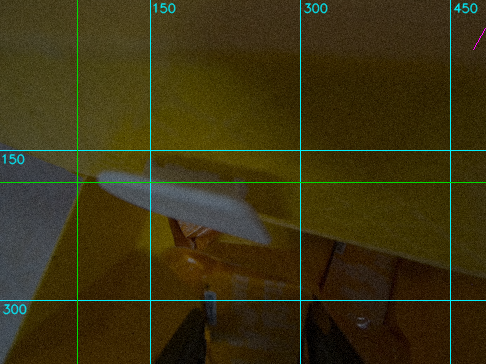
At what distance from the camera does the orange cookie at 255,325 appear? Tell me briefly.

About 3.0 inches.

